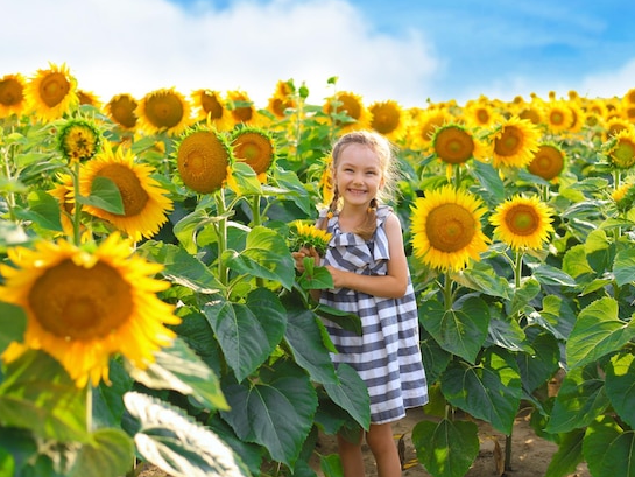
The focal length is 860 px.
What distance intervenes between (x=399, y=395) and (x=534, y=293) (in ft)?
2.79

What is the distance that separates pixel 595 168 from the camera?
181 inches

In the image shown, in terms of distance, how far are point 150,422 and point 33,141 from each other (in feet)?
5.81

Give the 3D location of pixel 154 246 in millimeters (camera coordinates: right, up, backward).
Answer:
(-467, -23, -2462)

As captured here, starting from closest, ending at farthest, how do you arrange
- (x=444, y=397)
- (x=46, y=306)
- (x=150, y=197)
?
(x=46, y=306), (x=150, y=197), (x=444, y=397)

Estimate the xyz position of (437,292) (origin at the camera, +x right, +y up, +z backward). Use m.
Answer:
(0.55, -0.24, -3.93)

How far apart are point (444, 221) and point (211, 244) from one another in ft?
2.95

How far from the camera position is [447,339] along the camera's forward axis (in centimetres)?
345

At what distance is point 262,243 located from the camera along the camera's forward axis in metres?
2.59

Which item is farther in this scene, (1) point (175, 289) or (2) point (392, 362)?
(2) point (392, 362)

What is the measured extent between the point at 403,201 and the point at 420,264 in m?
1.79

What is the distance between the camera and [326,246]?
2965mm

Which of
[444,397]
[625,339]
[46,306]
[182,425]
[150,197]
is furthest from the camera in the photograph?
[444,397]

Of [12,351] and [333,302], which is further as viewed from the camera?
[333,302]

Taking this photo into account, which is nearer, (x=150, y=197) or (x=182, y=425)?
(x=182, y=425)

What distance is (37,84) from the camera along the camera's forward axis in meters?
4.39

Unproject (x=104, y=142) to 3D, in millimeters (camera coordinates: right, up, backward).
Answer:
(-602, 270, -2427)

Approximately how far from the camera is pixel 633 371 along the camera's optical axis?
122 inches

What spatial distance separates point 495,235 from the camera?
384cm

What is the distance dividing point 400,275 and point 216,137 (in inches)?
38.7

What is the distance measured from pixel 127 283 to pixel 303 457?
184 cm

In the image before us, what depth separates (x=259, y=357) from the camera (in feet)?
7.74

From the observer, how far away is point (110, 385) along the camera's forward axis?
1688 millimetres
